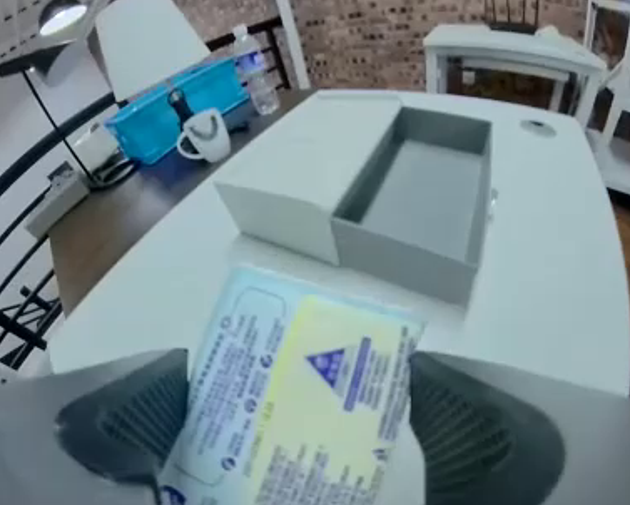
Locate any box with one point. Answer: 423,191
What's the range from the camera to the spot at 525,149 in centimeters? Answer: 30.7 cm
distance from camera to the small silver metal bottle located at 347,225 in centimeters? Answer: I don't see any small silver metal bottle in this image.
